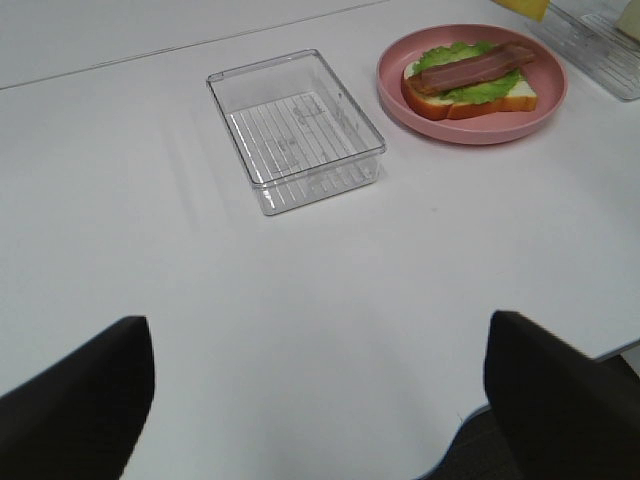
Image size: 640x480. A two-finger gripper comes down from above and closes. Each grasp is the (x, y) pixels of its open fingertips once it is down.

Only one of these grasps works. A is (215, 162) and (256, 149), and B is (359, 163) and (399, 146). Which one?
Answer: A

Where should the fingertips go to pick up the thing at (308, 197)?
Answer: [[328, 125], [367, 112]]

